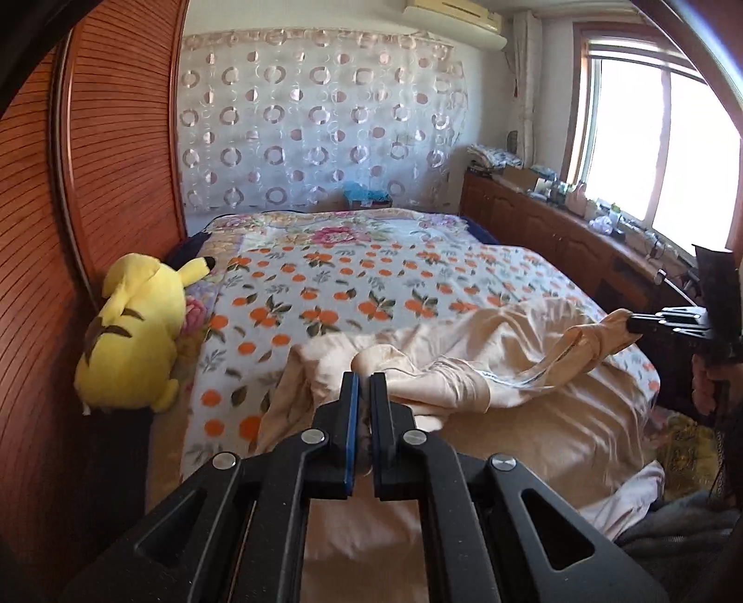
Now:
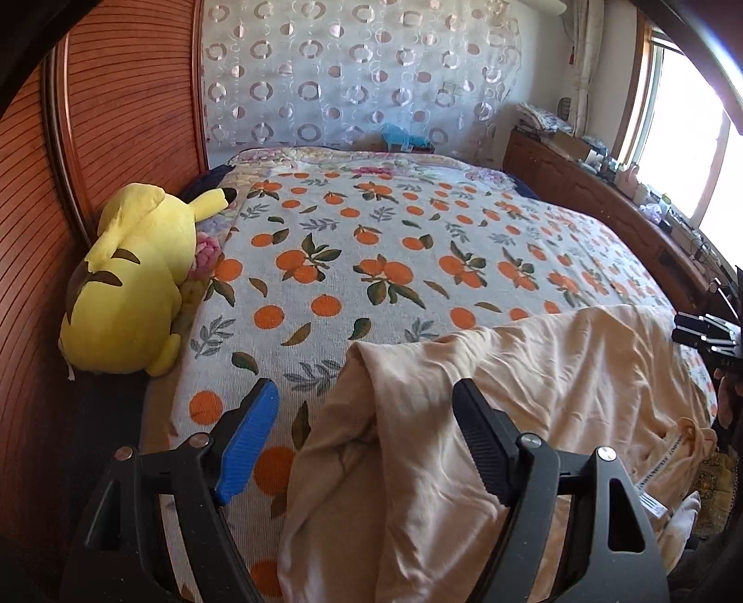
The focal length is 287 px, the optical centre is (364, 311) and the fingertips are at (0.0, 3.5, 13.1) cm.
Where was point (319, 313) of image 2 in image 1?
[276, 344]
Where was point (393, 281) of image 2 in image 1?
[324, 322]
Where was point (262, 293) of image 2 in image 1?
[241, 335]
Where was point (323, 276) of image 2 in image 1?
[279, 323]
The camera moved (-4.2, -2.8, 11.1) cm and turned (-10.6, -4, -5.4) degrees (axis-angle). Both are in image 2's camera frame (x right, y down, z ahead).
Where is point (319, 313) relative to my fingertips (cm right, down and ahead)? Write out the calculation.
Match in image 1: (276, 344)
Lens distortion: too large to triangulate
Estimated depth ≈ 18.1 cm
Right of the camera = (x − centre x) × depth ÷ focal length = (319 − 364) × 18.1 ÷ 287 = -2.8 cm
Down from the camera = (y − centre y) × depth ÷ focal length = (313 − 311) × 18.1 ÷ 287 = 0.1 cm
Offset = (right, down, depth) − fingertips = (-2.8, 0.1, 18.1) − (0.0, 3.5, 13.1) = (-2.8, -3.4, 5.0) cm
Is that point where the fingertips would close? no
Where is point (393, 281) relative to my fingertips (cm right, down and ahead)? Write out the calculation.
Match in image 1: (324, 322)
Lens distortion: small
Corrected for the turn = (324, 322) rotated by (10.6, 4, 5.4) degrees = (346, 266)
Shift in x = 346 − 393 = -47 px
Pixels from centre = 346 − 364 = -18 px
Depth = (focal length × move right − pixels from centre × move ahead) ÷ shift = (287 × (-4.2) − (-18) × 11.1) ÷ (-47) = (-1205.4 − (-199.8)) ÷ (-47) = -1005.6 ÷ (-47) = 21.4 cm
Right of the camera = (x − centre x) × depth ÷ focal length = (393 − 364) × 21.4 ÷ 287 = 2.2 cm
Down from the camera = (y − centre y) × depth ÷ focal length = (281 − 311) × 21.4 ÷ 287 = -2.2 cm
Offset = (right, down, depth) − fingertips = (2.2, -2.2, 21.4) − (0.0, 3.5, 13.1) = (2.2, -5.7, 8.3) cm
Is that point where the fingertips would close? no
